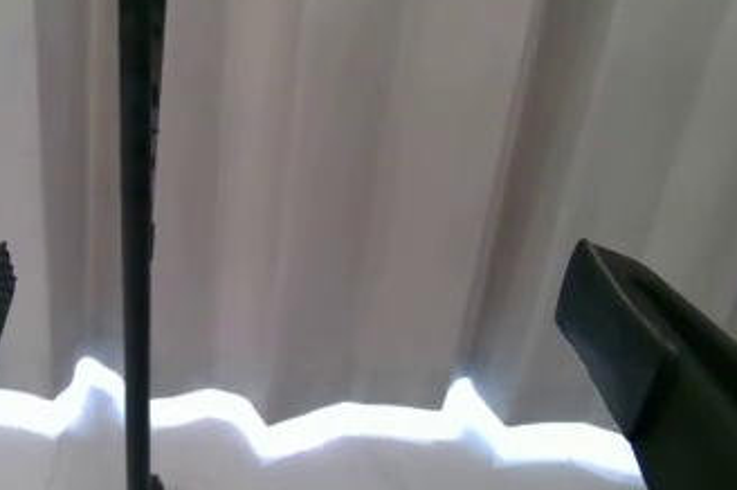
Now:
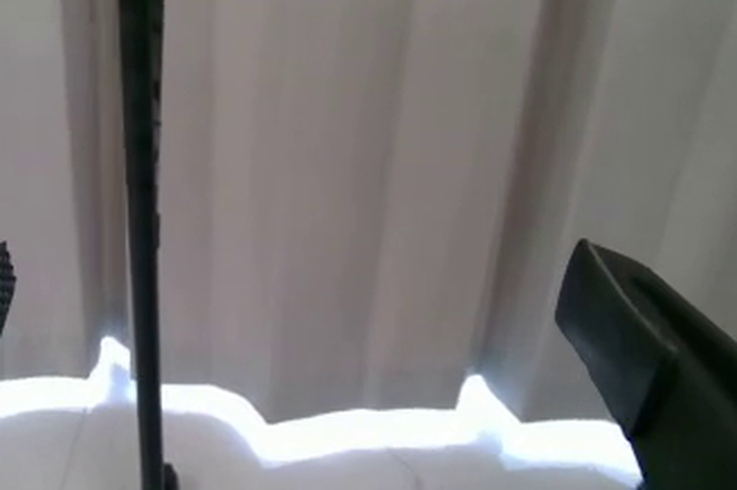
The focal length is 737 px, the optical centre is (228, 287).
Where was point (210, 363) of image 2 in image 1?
[208, 363]
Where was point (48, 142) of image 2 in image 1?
[43, 142]
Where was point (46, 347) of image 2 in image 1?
[34, 350]
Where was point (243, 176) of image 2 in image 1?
[241, 183]
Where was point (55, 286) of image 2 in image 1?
[45, 289]
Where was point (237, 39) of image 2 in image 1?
[239, 44]
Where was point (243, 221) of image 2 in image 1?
[240, 229]
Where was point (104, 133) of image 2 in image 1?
[101, 135]
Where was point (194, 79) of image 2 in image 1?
[194, 83]
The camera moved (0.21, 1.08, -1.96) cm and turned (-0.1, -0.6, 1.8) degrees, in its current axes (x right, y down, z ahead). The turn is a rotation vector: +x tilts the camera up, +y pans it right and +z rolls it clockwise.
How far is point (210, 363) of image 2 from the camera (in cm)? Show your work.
In image 1: (208, 363)
Lens distortion: small
Without the rotation = (208, 363) rotated by (0.1, 0.6, -1.8) degrees = (218, 362)
Parallax in x = 218 - 210 = 8 px, too small to triangulate
Depth ≈ 111.1 cm
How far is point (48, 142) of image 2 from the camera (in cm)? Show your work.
In image 1: (43, 142)
Lens distortion: small
Without the rotation = (43, 142) rotated by (0.1, 0.6, -1.8) degrees = (47, 147)
Parallax in y = 147 - 142 = 5 px, too small to triangulate
Depth ≈ 95.4 cm
